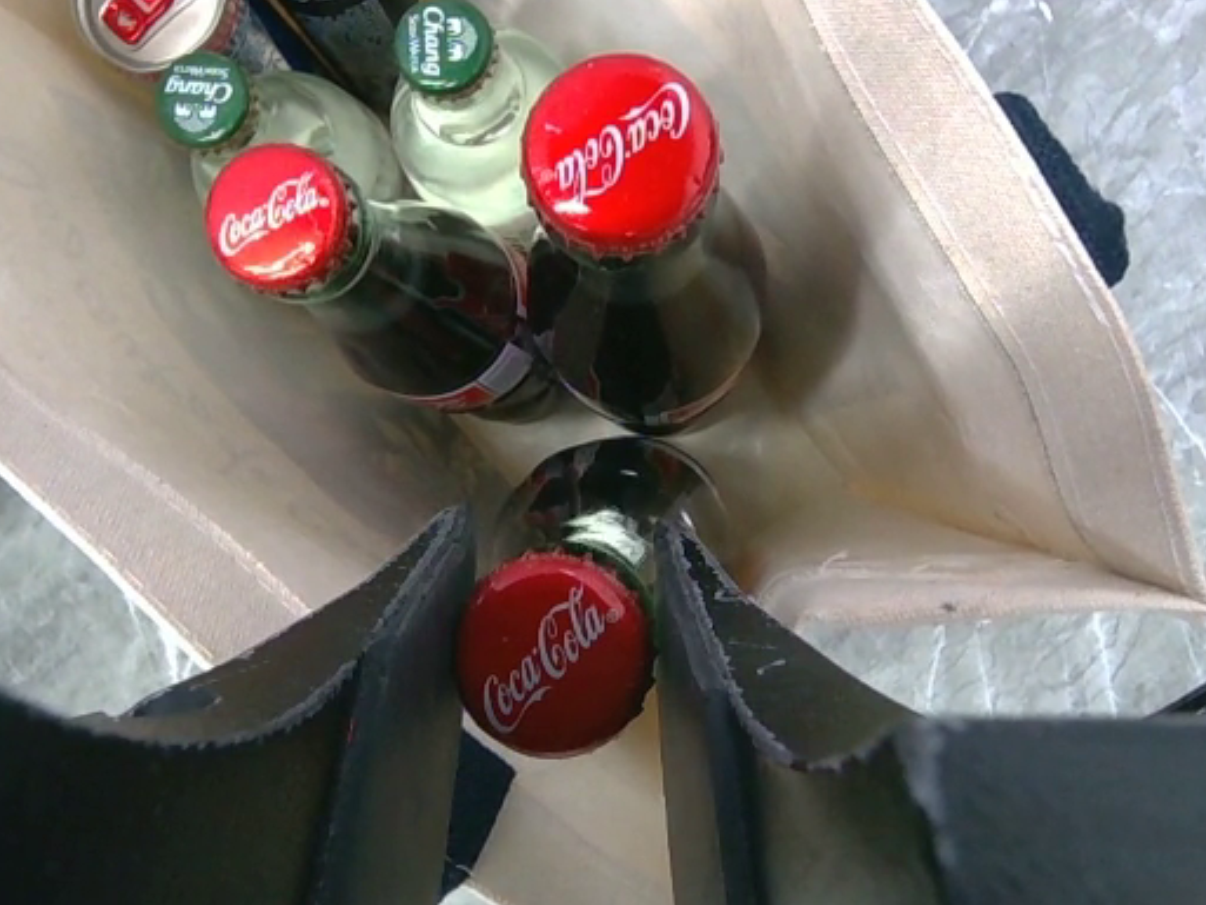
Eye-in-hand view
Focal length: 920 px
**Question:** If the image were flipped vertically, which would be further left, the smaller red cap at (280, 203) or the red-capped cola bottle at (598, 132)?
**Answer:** the smaller red cap

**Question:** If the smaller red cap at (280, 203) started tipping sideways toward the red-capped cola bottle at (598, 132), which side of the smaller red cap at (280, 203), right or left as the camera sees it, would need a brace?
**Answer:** right

